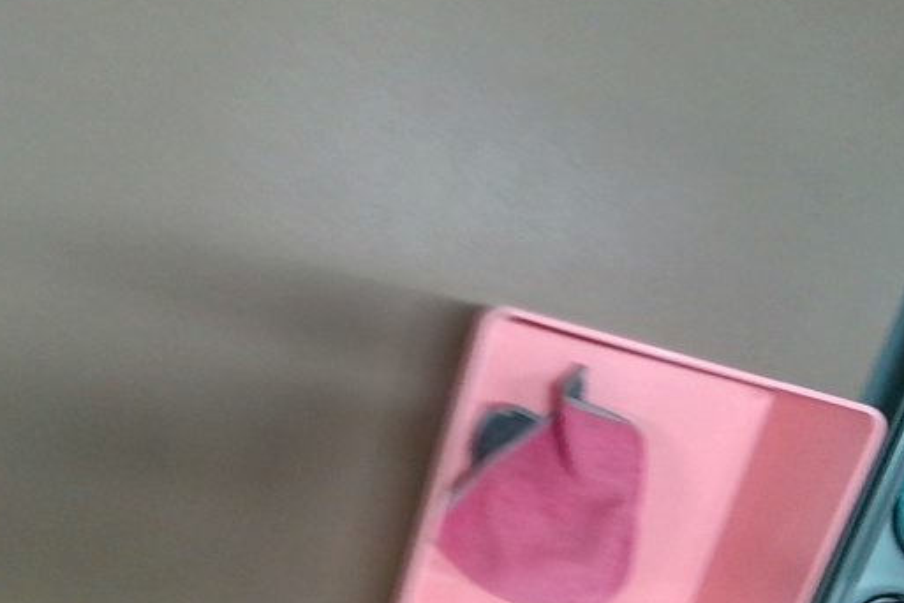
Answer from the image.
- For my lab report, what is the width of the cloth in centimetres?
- My estimate is 15.1 centimeters.
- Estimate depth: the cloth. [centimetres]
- Approximately 46.5 centimeters.
